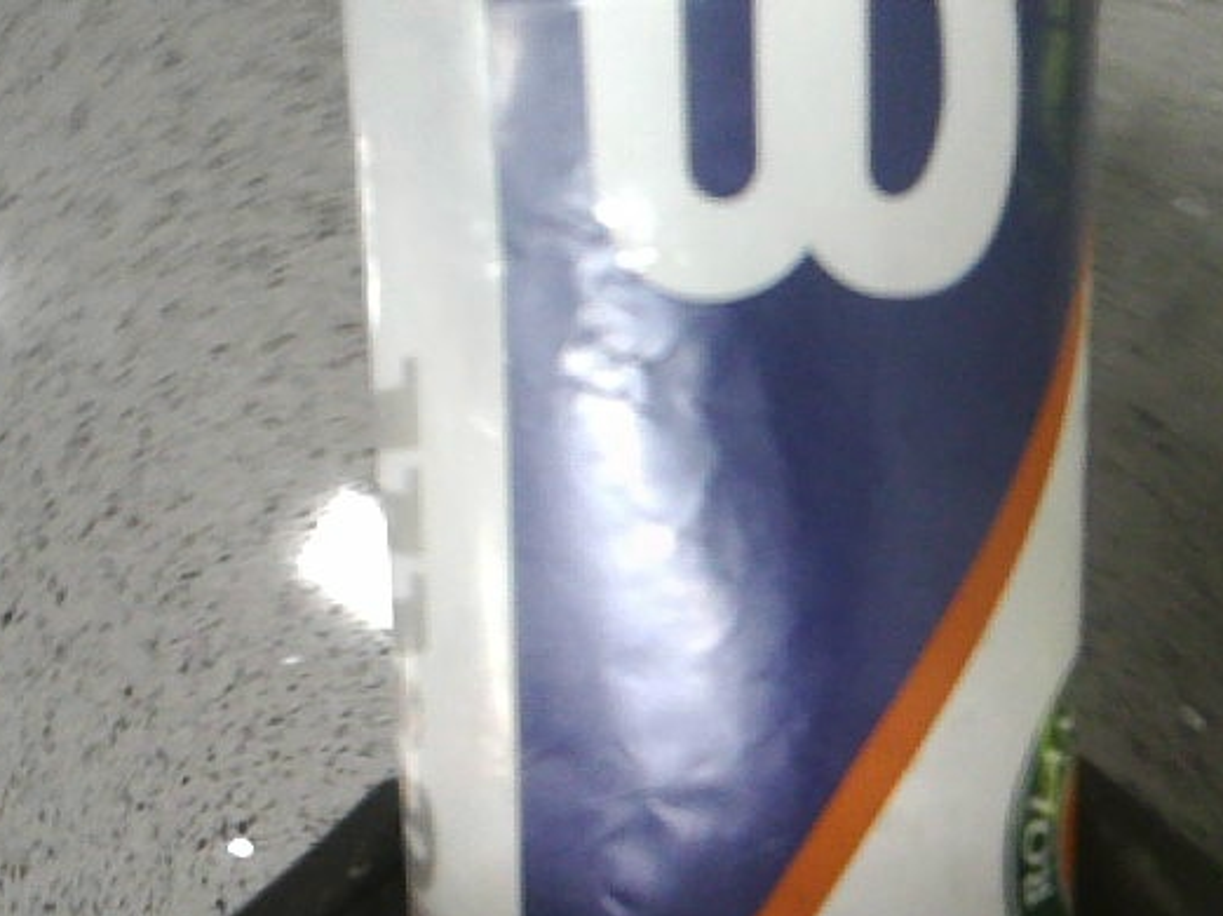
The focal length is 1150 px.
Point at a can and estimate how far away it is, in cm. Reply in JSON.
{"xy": [742, 588], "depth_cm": 8.0}
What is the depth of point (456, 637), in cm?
8.3
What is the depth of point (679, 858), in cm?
8.2
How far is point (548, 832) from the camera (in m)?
0.083
